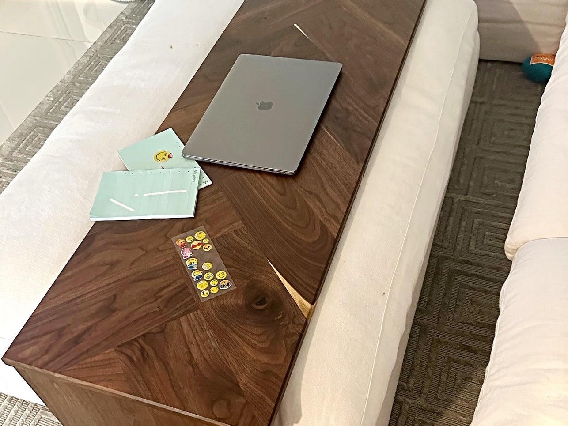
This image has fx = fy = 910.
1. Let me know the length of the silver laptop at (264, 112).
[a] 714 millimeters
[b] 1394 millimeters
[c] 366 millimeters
c
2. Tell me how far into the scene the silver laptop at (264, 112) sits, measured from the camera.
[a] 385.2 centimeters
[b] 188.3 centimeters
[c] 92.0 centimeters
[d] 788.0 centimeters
b
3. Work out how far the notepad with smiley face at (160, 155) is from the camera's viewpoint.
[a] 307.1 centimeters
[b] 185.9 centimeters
b
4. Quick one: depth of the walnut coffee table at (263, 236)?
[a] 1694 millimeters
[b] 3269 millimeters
a
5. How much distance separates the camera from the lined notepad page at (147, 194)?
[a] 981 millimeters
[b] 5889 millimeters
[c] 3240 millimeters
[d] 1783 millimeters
d
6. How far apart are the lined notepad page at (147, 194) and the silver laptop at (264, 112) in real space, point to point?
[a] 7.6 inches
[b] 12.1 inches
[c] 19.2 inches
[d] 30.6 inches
b
